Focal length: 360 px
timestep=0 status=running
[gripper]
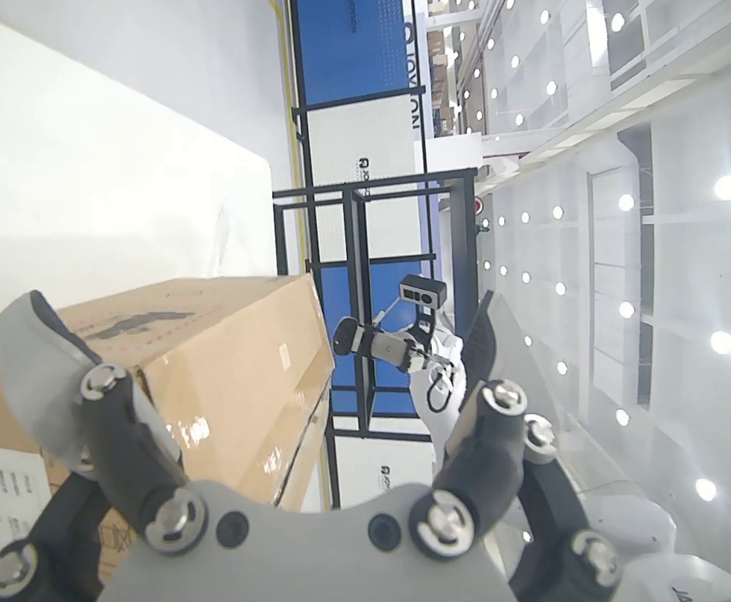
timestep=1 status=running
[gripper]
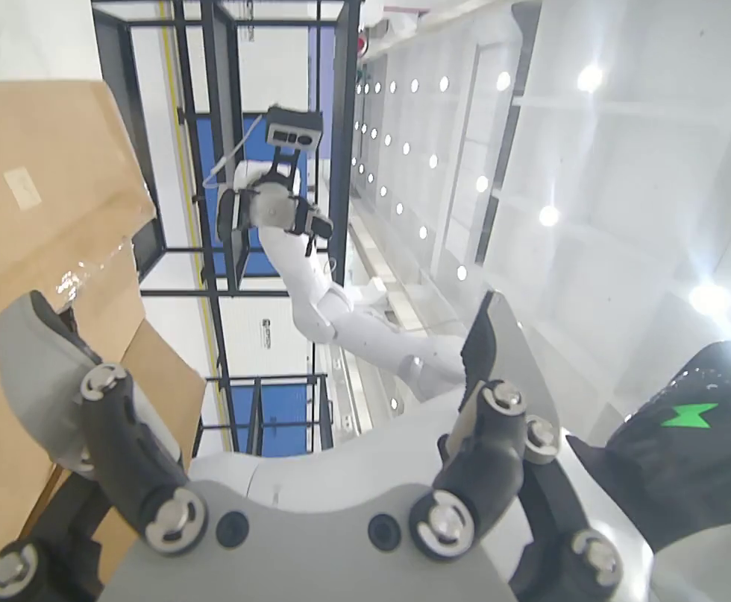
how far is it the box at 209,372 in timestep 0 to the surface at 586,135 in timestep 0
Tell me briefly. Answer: Looks like 5.47 m.
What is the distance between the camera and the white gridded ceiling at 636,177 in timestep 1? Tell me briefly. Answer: About 3.52 m from the camera.
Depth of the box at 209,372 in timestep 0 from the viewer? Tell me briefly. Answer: Depth: 0.17 m.
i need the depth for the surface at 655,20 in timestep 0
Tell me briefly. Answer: Looks like 3.37 m.
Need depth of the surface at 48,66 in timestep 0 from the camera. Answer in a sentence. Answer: It's about 0.23 m away.
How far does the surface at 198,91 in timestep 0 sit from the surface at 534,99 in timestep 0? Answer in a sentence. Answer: My estimate is 4.90 m.
